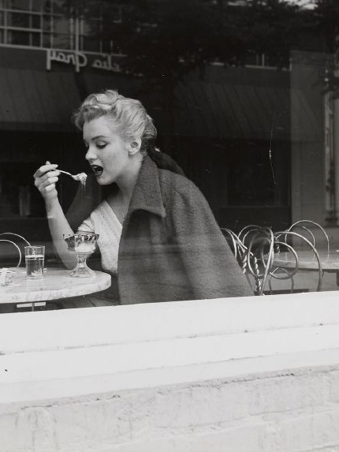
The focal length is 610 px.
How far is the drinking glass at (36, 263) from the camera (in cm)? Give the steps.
Endpoints: (34, 245), (34, 278)
Physical span ≈ 12.7 cm
Span in pixels = 278 - 245 = 33 px
Depth = focal length · physical span / span in pixels = 610 · 12.7 / 33 = 234.8 cm
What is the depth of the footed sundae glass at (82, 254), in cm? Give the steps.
Endpoints: (80, 231), (80, 277)
Physical span ≈ 17.9 cm
Span in pixels = 277 - 231 = 46 px
Depth = focal length · physical span / span in pixels = 610 · 17.9 / 46 = 237.4 cm
